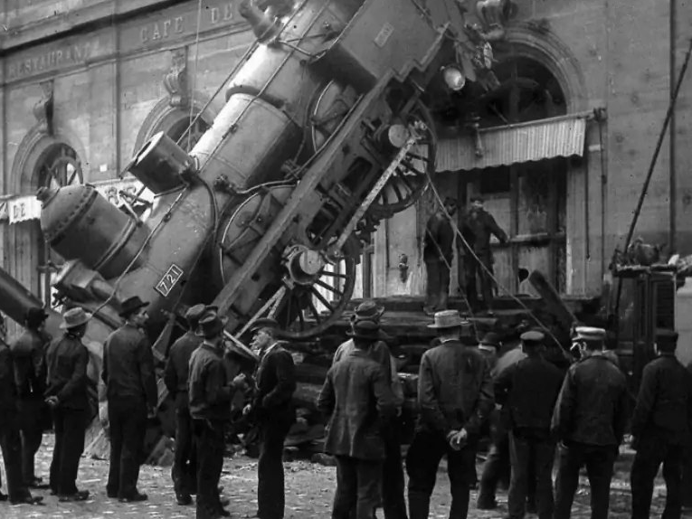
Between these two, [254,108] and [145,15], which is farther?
[145,15]

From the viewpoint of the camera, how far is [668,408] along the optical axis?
9.38m

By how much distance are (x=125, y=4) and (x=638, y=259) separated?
515 inches

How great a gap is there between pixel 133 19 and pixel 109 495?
13.7 meters

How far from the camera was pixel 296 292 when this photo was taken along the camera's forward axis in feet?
47.5

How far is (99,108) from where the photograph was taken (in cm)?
2374

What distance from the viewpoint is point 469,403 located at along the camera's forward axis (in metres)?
8.62

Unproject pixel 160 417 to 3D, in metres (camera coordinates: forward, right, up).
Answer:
(13.05, -2.04, -1.73)

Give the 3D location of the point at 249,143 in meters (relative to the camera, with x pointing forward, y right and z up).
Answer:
(14.19, -1.16, 1.39)

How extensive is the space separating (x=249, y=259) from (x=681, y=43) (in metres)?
6.16

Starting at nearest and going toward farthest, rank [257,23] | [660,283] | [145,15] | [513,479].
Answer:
1. [513,479]
2. [660,283]
3. [257,23]
4. [145,15]

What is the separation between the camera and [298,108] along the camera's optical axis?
14444 millimetres

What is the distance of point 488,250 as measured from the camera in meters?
15.6

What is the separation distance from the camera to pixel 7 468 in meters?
11.0

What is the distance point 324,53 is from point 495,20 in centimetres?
380

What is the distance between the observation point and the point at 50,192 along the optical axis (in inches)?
555

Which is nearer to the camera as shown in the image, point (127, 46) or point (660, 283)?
point (660, 283)

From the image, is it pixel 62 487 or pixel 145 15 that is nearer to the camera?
pixel 62 487

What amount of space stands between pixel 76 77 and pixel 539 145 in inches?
457

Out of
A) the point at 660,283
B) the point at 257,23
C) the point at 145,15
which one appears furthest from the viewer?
the point at 145,15

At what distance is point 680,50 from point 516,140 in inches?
110

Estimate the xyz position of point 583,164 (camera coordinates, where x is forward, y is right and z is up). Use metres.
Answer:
(16.15, 3.26, 1.31)

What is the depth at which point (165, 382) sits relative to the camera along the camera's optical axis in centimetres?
1130
